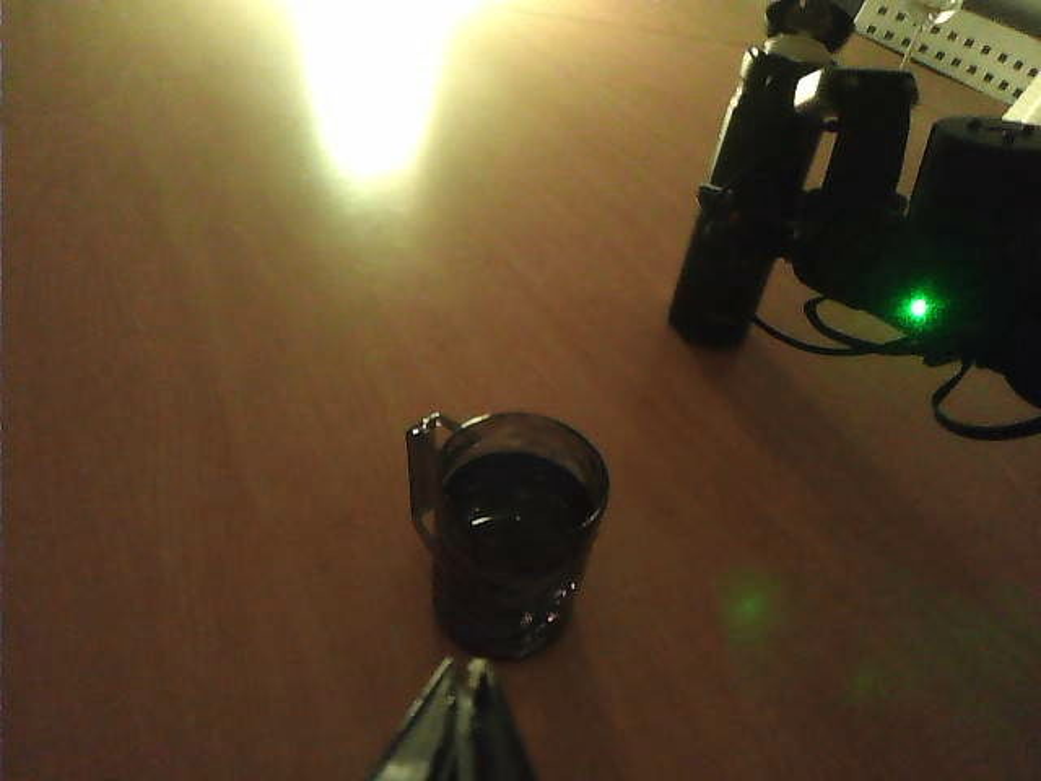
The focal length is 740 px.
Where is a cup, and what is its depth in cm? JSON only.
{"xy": [511, 484], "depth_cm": 35.0}
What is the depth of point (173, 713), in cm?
32.2
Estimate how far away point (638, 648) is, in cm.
37.3
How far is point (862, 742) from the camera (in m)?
0.352
